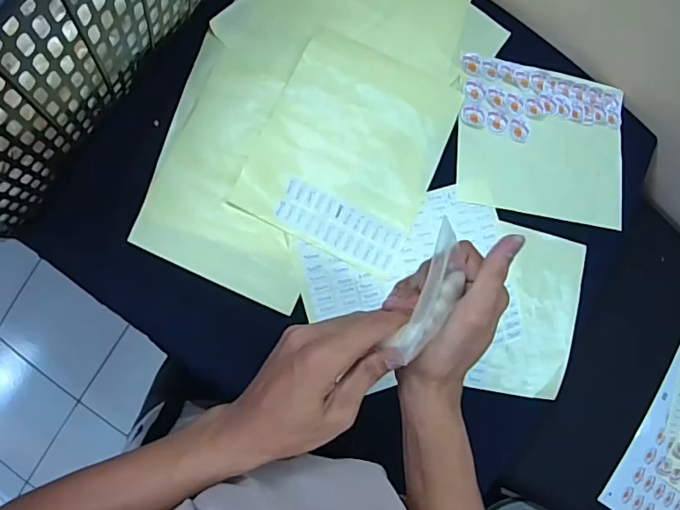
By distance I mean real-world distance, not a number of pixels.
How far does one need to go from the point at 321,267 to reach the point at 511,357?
0.693 feet

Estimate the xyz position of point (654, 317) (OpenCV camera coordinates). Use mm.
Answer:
(406, 79, 608)

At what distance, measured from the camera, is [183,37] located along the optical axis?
0.490m

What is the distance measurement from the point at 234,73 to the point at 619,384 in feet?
1.838

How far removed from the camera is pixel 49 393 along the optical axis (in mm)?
1293

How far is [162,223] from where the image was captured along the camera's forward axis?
1.572ft

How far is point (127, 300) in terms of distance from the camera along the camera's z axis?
485mm

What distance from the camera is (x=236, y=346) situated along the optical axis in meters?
0.499

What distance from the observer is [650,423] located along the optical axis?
0.628 meters

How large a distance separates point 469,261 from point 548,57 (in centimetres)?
33.4

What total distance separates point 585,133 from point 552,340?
0.754 ft

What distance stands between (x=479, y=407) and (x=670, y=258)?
348mm

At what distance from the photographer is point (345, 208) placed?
1.659 ft

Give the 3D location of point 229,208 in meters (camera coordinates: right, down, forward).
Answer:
(-0.100, -0.043, 0.487)

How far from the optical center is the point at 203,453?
33.2 centimetres

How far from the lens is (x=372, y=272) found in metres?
0.508

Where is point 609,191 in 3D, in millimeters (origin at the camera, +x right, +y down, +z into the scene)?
(308, -68, 557)
